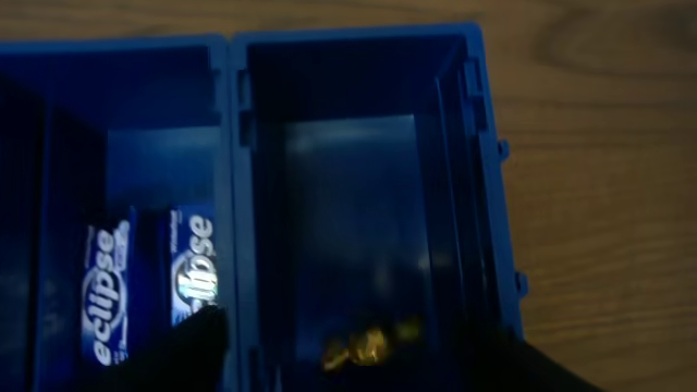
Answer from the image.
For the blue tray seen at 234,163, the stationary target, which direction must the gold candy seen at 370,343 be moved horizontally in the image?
left
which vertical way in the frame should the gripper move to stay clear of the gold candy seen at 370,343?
up
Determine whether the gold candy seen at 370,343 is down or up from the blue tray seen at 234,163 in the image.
down
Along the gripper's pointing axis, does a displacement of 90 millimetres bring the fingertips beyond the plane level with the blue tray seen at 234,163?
yes
